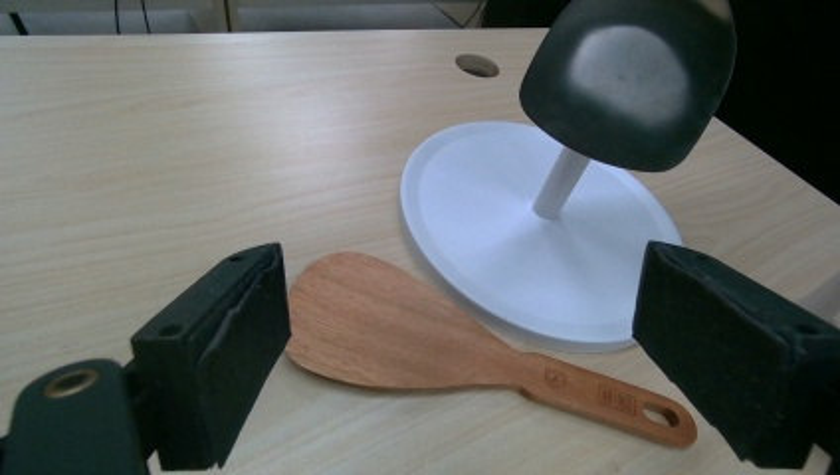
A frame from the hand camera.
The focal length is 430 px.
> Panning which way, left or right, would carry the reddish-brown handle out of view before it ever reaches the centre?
left
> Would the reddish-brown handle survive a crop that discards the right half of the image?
no
